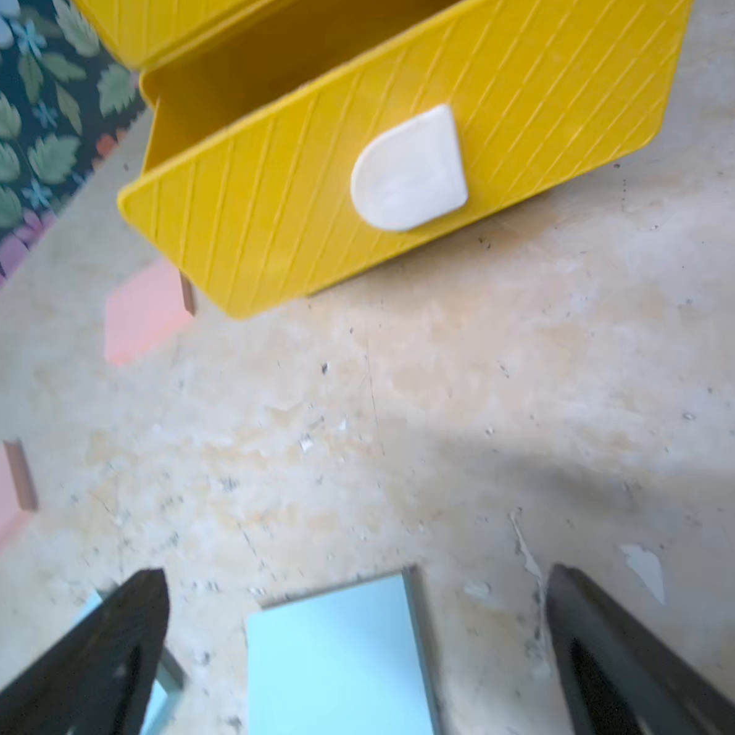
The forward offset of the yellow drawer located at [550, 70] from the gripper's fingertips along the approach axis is 9 cm.
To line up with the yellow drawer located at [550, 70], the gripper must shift right.
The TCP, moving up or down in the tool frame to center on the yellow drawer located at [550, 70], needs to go 10 cm up.
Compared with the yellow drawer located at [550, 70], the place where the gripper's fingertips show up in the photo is lower.
